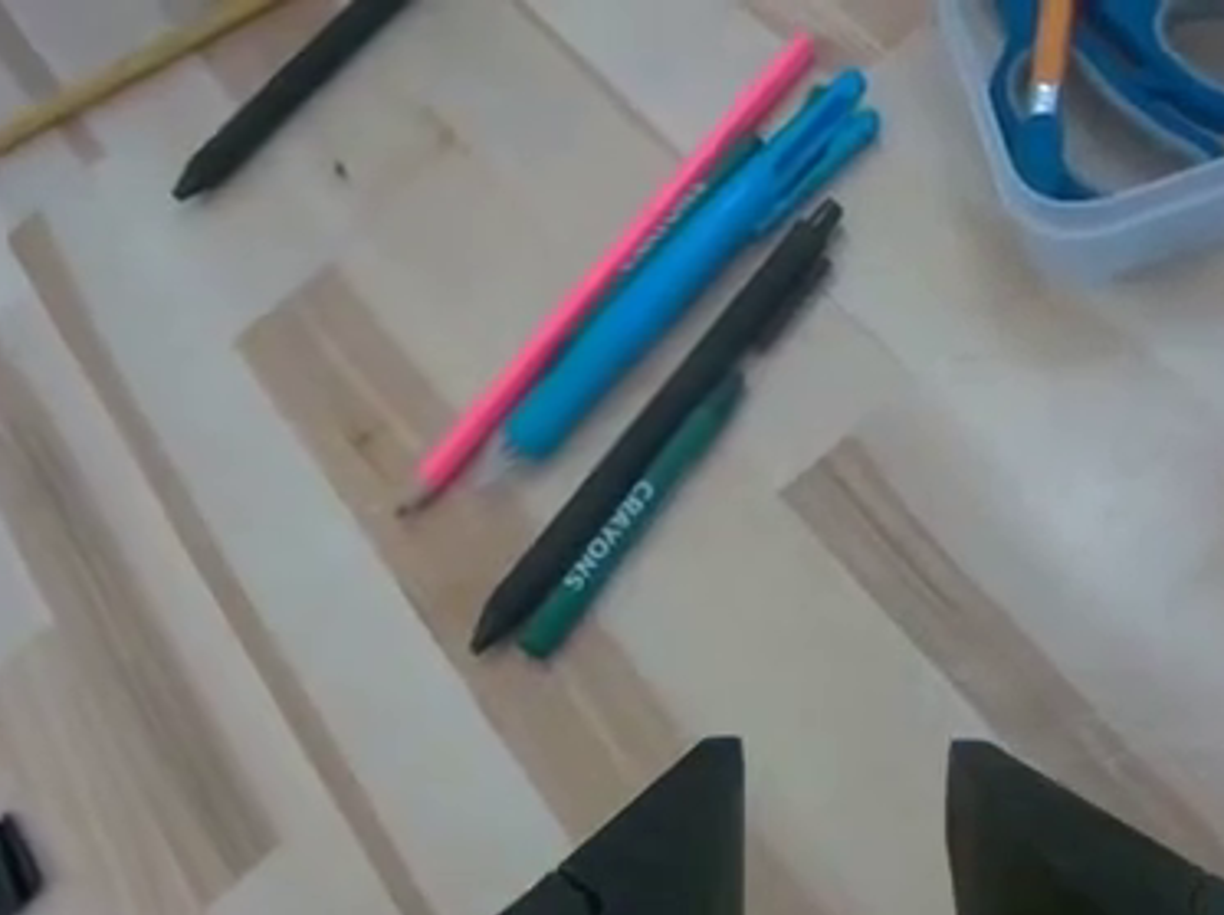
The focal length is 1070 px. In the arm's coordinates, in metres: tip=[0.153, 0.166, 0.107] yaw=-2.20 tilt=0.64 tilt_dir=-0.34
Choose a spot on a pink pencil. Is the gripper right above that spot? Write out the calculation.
Pink pencil: at (789, 67)
Spot straight below the gripper: (919, 828)
Offset right in the image ≈ -0.028 m
Offset up in the image ≈ 0.203 m
Image right, in the arm's axes = (cos(yaw), sin(yaw)) = (cos(-2.20), sin(-2.20)) = (-0.589, -0.808)
Image up, in the arm's axes = (-sin(yaw), cos(yaw)) = (0.808, -0.589)
Move = offset right × image right + offset up × image up = -0.028 × (-0.589, -0.808) + 0.203 × (0.808, -0.589) = (0.181, -0.097) m
Goal = tip + move = (0.153, 0.166) + (0.181, -0.097) = (0.334, 0.069) m
Length of the move = √(0.181² + (-0.097)²) = 0.205 m
Lined up (within 0.02 m)? 0.205 ≥ 0.02, so no
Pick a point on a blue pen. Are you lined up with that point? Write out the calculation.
Blue pen: at (831, 129)
Spot straight below the gripper: (919, 828)
Offset right in the image ≈ -0.015 m
Offset up in the image ≈ 0.177 m
Image right, in the arm's axes = (cos(yaw), sin(yaw)) = (cos(-2.20), sin(-2.20)) = (-0.589, -0.808)
Image up, in the arm's axes = (-sin(yaw), cos(yaw)) = (0.808, -0.589)
Move = offset right × image right + offset up × image up = -0.015 × (-0.589, -0.808) + 0.177 × (0.808, -0.589) = (0.152, -0.092) m
Goal = tip + move = (0.153, 0.166) + (0.152, -0.092) = (0.305, 0.074) m
Length of the move = √(0.152² + (-0.092)²) = 0.178 m
Lined up (within 0.02 m)? 0.178 ≥ 0.02, so no
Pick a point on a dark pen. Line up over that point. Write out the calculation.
Dark pen: at (759, 309)
Spot straight below the gripper: (919, 828)
Offset right in the image ≈ -0.035 m
Offset up in the image ≈ 0.128 m
Image right, in the arm's axes = (cos(yaw), sin(yaw)) = (cos(-2.20), sin(-2.20)) = (-0.589, -0.808)
Image up, in the arm's axes = (-sin(yaw), cos(yaw)) = (0.808, -0.589)
Move = offset right × image right + offset up × image up = -0.035 × (-0.589, -0.808) + 0.128 × (0.808, -0.589) = (0.124, -0.047) m
Goal = tip + move = (0.153, 0.166) + (0.124, -0.047) = (0.277, 0.119) m
Length of the move = √(0.124² + (-0.047)²) = 0.133 m
Lined up to begin with (within 0.02 m)? 0.133 ≥ 0.02, so no
